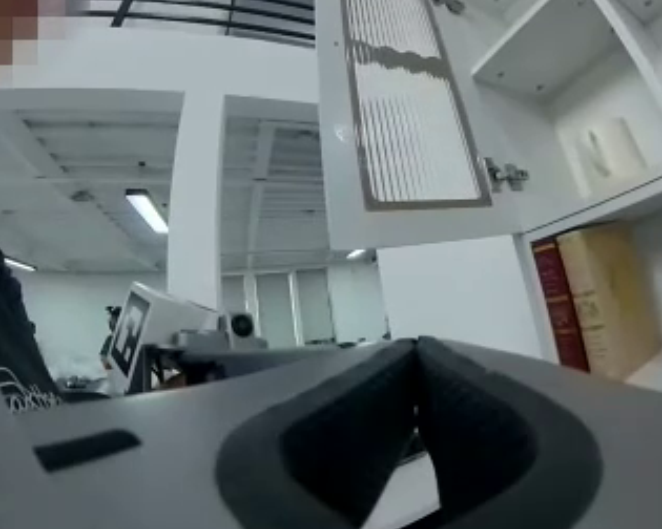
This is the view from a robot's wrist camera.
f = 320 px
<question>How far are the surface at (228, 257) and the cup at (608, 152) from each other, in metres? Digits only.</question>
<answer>5.400</answer>
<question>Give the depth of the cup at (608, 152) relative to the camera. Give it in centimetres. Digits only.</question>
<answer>28.2</answer>
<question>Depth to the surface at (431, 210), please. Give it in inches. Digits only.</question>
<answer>15.9</answer>
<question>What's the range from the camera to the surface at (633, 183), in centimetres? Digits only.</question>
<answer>25.1</answer>
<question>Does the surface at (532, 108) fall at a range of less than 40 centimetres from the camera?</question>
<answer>no</answer>
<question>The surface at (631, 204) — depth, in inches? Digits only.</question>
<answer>10.5</answer>
